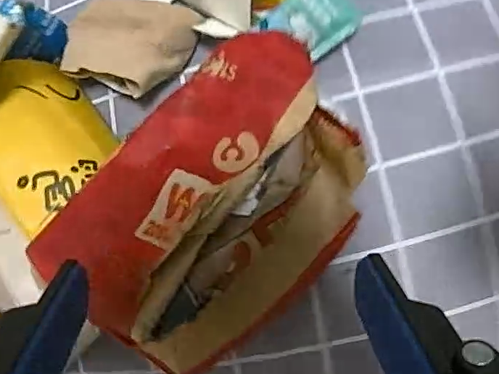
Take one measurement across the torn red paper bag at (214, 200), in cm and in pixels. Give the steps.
Real size: about 8.6 cm
Edges: (137, 128), (306, 286)
Size in pixels = sqrt((306 - 137)^2 + (286 - 128)^2) = 231 px
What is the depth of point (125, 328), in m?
0.127
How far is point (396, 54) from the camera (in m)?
0.189
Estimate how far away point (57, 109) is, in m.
0.185
